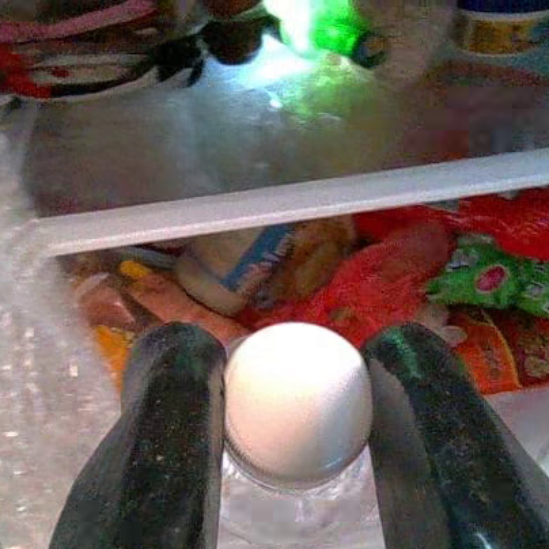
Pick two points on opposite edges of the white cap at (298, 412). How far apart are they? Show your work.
Real span ≈ 2.7 cm
Opposite edges: (296, 323), (301, 484)
Apparent span = √((301 - 296)² + (484 - 323)²) = 161 px
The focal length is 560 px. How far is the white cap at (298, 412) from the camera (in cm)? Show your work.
Distance from the camera = focal length × real span / apparent span = 560 × 2.7 / 161 = 9.4 cm
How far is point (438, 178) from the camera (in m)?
0.374
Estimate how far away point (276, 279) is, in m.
0.520
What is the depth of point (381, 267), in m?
0.470
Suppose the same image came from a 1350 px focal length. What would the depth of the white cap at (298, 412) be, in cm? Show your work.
Distance from the camera = focal length × real span / apparent span = 1350 × 2.7 / 161 = 22.6 cm
